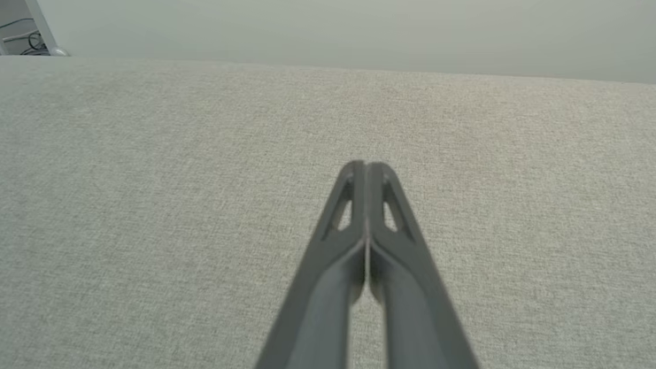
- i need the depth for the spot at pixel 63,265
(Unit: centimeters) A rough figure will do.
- 29cm
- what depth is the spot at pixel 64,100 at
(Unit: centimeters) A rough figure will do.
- 44cm
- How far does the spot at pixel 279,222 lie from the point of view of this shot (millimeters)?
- 297mm
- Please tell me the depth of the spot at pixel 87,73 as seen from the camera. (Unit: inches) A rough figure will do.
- 19in
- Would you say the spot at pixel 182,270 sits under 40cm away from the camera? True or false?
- true
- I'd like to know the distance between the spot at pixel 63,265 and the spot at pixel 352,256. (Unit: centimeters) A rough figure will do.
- 27cm
